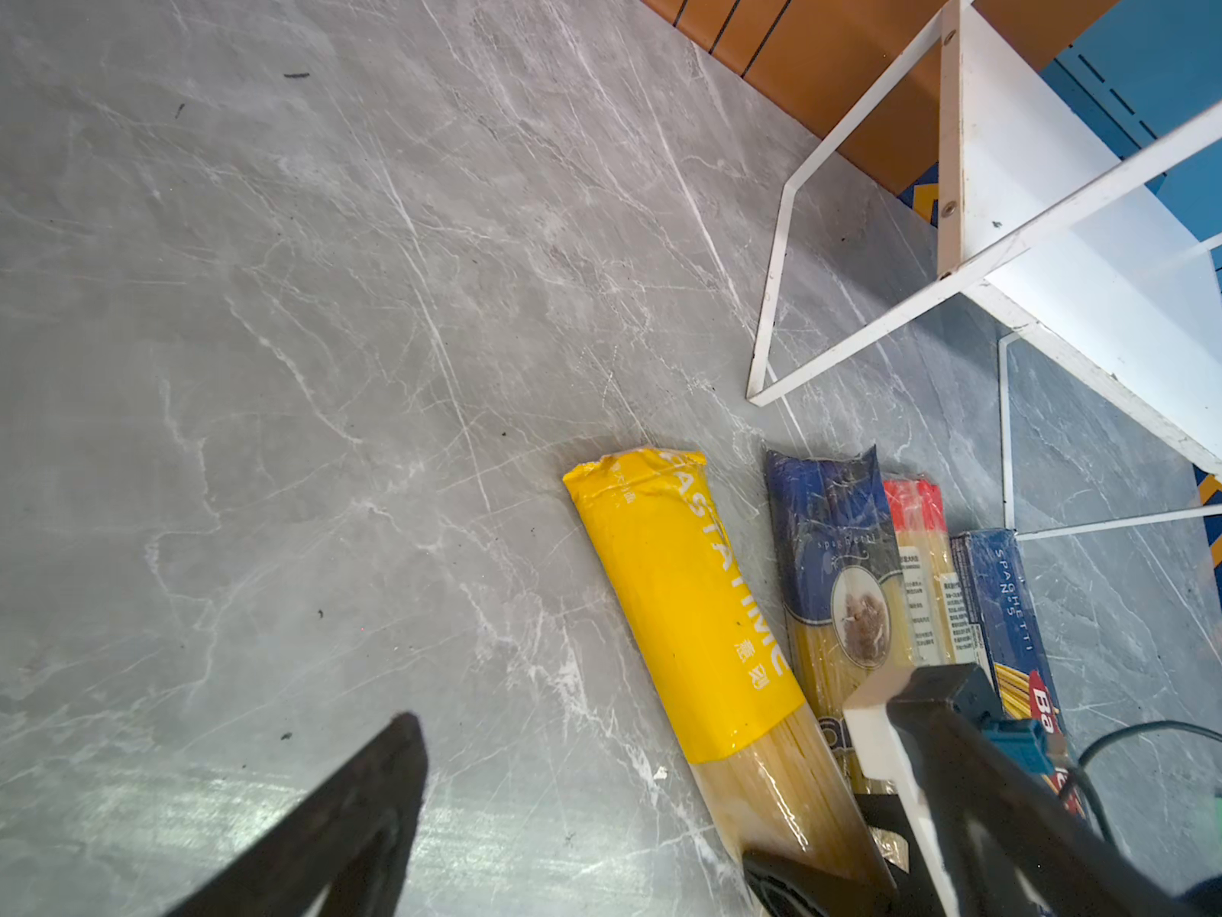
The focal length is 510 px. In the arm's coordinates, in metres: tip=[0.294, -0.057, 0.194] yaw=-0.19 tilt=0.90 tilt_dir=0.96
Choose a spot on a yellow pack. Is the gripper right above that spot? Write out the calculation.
Yellow pack: pixel (728, 689)
Spot straight below the gripper: (494, 682)
Error right in the picture ≈ 0.098 m
Error up in the picture ≈ -0.003 m
Picture right, in the arm's axes = (cos(yaw), sin(yaw)) = (cos(-0.19), sin(-0.19)) = (0.982, -0.189)
Picture up, in the arm's axes = (-sin(yaw), cos(yaw)) = (0.189, 0.982)
Move = error right × picture right + error up × picture up = 0.098 × (0.982, -0.189) + (-0.003) × (0.189, 0.982) = (0.096, -0.021) m
New position = tip + move = (0.294, -0.057) + (0.096, -0.021) = (0.390, -0.078) m
Distance to move = √(0.096² + (-0.021)²) = 0.098 m
Lined up (within 0.02 m)? 0.098 ≥ 0.02, so no
